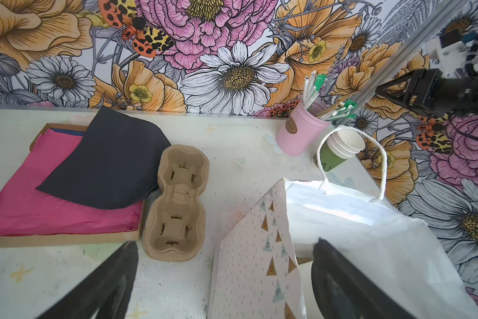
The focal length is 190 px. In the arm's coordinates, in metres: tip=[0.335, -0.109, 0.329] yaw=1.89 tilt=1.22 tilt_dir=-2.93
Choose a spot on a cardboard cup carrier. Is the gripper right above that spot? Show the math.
Cardboard cup carrier: at (177, 204)
Spot straight below the gripper: (171, 306)
Offset right in the picture: about -0.019 m, ignoring height (the point only appears right of the landing spot because of the viewpoint)
Offset up in the picture: about 0.139 m
Picture right, in the arm's axes = (cos(yaw), sin(yaw)) = (cos(1.89), sin(1.89)) = (-0.314, 0.949)
Picture up, in the arm's axes = (-sin(yaw), cos(yaw)) = (-0.949, -0.314)
Move = offset right * picture right + offset up * picture up = -0.019 * (-0.314, 0.949) + 0.139 * (-0.949, -0.314) = (-0.126, -0.062) m
Target = tip + move = (0.335, -0.109) + (-0.126, -0.062) = (0.209, -0.171) m
Distance to move = sqrt((-0.126)^2 + (-0.062)^2) = 0.140 m
Lined up (within 0.02 m)? 0.140 >= 0.02, so no
